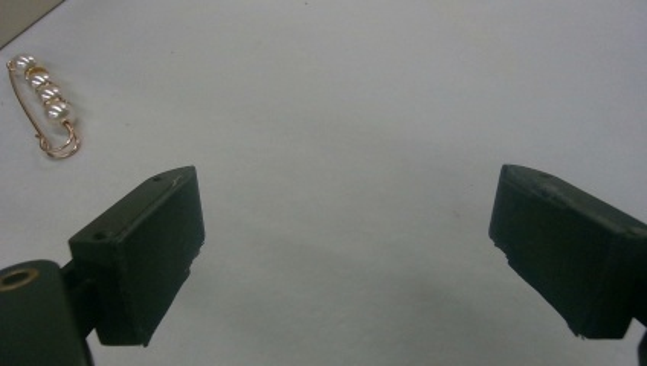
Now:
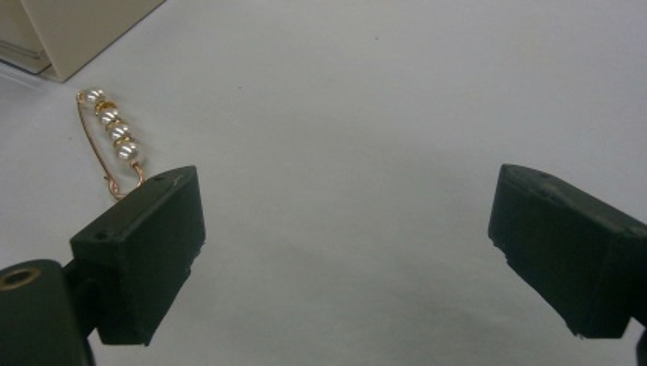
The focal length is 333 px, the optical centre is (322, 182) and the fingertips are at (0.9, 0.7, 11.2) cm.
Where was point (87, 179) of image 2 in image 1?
[20, 139]
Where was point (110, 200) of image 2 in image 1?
[42, 157]
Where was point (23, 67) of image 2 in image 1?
out of view
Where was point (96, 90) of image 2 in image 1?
[26, 57]
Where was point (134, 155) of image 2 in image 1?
[65, 114]
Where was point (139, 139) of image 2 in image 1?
[71, 101]
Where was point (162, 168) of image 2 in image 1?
[96, 129]
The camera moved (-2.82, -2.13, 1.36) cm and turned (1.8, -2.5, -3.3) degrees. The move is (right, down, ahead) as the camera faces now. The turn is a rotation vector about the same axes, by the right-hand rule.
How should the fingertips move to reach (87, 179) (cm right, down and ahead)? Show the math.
In image 1: (20, 139)
Lens distortion: small
Corrected for the turn = (20, 139) rotated by (-1.8, 2.5, 3.3) degrees = (49, 135)
Parallax in y = 135 − 179 = -44 px
Pixels from centre = 135 − 182 = -47 px
Depth = (focal length × move down − pixels from centre × move ahead) ÷ parallax = (333 × (-2.13) − (-47) × 1.36) ÷ (-44) = (-709.29 − (-63.92)) ÷ (-44) = -645.37 ÷ (-44) = 14.7 cm
Right of the camera = (x − centre x) × depth ÷ focal length = (87 − 322) × 14.7 ÷ 333 = -10.4 cm
Down from the camera = (y − centre y) × depth ÷ focal length = (179 − 182) × 14.7 ÷ 333 = -0.1 cm
Offset = (right, down, depth) − fingertips = (-10.4, -0.1, 14.7) − (0.9, 0.7, 11.2) = (-11.3, -0.8, 3.5) cm
Between the fingers? no
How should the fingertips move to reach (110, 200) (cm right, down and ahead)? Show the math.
In image 1: (42, 157)
Lens distortion: small
Corrected for the turn = (42, 157) rotated by (-1.8, 2.5, 3.3) degrees = (68, 153)
Parallax in y = 153 − 200 = -47 px
Pixels from centre = 153 − 182 = -29 px
Depth = (focal length × move down − pixels from centre × move ahead) ÷ parallax = (333 × (-2.13) − (-29) × 1.36) ÷ (-47) = (-709.29 − (-39.44)) ÷ (-47) = -669.85 ÷ (-47) = 14.3 cm
Right of the camera = (x − centre x) × depth ÷ focal length = (110 − 322) × 14.3 ÷ 333 = -9.1 cm
Down from the camera = (y − centre y) × depth ÷ focal length = (200 − 182) × 14.3 ÷ 333 = 0.8 cm
Offset = (right, down, depth) − fingertips = (-9.1, 0.8, 14.3) − (0.9, 0.7, 11.2) = (-10.0, 0.1, 3.1) cm
Between the fingers? no
